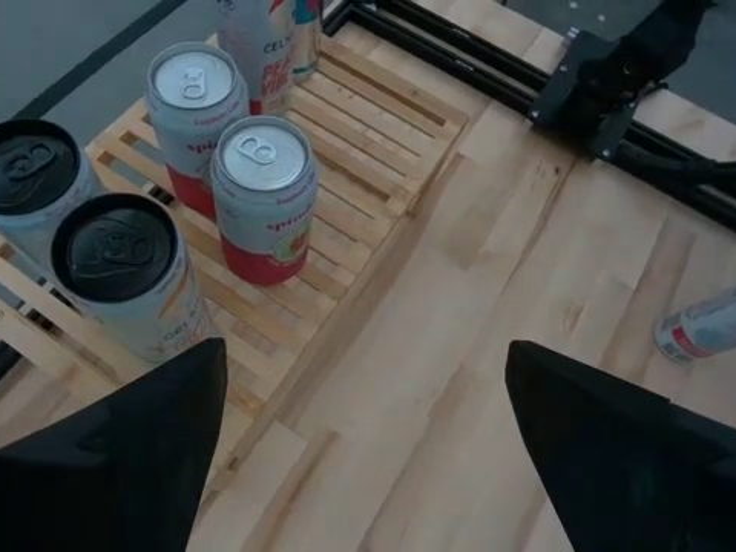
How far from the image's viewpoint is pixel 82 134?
61.00 inches

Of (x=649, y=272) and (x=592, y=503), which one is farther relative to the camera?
(x=649, y=272)

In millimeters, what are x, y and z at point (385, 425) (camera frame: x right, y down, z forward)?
(17, 155, 515)

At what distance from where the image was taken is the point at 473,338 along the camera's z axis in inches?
22.50

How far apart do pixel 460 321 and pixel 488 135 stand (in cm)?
27.8

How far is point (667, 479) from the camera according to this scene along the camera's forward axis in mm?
66

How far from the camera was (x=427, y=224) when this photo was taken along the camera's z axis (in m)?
0.622

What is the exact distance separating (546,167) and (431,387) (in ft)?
1.149

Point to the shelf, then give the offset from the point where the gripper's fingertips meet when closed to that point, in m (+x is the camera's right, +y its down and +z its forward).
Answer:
(356, 169), offset (-0.012, -0.113, 0.325)

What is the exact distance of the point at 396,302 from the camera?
1.878 feet

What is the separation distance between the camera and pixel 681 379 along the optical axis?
59.5cm

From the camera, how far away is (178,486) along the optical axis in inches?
3.06

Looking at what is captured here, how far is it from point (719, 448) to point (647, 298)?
641 millimetres

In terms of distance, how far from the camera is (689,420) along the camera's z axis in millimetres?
73

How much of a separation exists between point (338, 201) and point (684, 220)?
1.718ft

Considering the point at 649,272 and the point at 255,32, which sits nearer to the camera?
the point at 255,32

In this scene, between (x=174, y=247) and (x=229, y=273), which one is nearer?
(x=174, y=247)

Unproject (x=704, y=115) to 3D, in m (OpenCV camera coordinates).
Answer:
(0.501, -0.239, 0.779)
